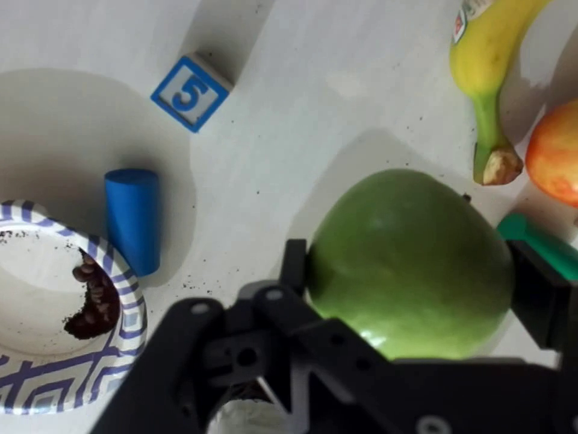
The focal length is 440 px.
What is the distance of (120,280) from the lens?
266 millimetres

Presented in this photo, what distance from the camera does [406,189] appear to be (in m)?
0.147

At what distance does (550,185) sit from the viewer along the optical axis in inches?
9.46

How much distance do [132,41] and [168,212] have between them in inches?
4.03

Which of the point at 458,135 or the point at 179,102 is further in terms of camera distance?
the point at 458,135

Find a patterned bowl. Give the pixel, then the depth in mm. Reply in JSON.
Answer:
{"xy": [23, 316], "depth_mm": 313}

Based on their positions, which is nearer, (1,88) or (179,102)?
(179,102)

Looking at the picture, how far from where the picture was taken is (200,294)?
12.34 inches

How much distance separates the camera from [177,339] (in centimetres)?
10.3

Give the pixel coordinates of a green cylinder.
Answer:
(540, 246)

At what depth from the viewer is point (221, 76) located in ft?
0.834

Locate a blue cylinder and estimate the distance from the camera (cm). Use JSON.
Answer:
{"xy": [135, 223], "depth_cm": 26.5}

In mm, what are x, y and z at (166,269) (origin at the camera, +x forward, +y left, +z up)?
(306, 82, -35)

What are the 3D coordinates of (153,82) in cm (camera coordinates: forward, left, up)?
(26.2, 7.8, 7.7)

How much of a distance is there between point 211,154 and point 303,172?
0.059 metres

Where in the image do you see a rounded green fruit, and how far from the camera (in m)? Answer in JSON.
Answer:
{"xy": [407, 278], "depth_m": 0.135}

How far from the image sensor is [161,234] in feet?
0.973

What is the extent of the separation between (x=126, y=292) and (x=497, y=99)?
9.67 inches

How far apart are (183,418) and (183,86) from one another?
0.187 meters

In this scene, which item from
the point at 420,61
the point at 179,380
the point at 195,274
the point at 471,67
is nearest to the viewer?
the point at 179,380

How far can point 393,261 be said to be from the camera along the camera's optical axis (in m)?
0.136

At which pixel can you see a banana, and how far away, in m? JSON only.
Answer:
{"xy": [478, 67], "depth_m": 0.233}
